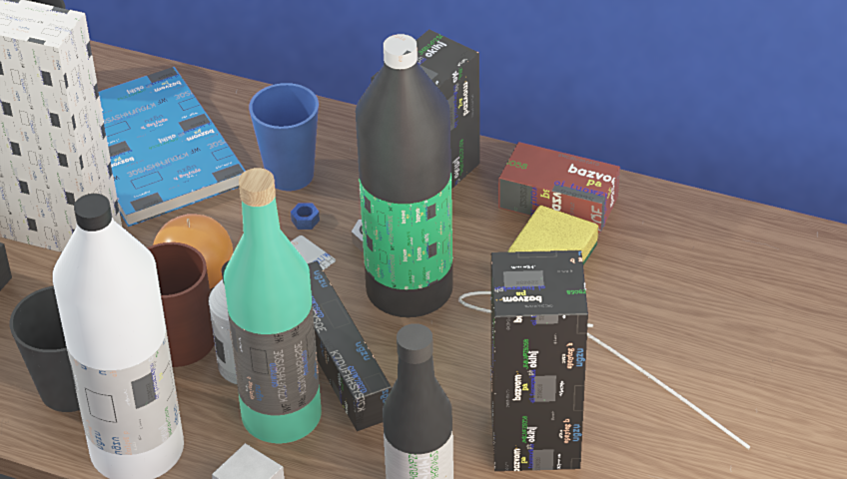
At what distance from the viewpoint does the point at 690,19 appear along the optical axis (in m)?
2.25

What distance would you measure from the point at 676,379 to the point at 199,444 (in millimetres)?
459

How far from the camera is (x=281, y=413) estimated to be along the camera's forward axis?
1890 mm

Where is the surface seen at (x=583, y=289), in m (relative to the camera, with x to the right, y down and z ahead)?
(0.138, 0.043, 1.764)

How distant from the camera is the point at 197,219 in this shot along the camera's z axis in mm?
2035

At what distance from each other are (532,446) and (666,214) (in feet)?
1.23

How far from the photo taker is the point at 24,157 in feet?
6.64

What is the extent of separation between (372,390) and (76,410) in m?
0.29

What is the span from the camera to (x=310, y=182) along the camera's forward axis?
2.17 m

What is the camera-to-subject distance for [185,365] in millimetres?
1992

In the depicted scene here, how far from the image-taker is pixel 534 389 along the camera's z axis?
1810mm

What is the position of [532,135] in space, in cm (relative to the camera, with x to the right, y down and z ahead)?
(13.1, -12.5, 246.2)

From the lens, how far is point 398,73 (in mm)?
1849

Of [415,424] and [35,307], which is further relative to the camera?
[35,307]

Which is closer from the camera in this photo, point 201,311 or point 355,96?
point 201,311

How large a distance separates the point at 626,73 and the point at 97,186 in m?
0.64

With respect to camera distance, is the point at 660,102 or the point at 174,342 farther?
the point at 660,102
